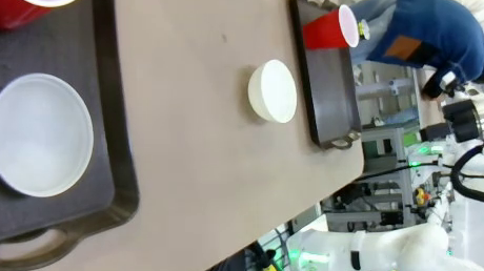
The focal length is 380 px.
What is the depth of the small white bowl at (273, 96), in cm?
67.9
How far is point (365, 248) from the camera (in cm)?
97.0
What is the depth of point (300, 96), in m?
0.835
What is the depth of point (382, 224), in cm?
259.6
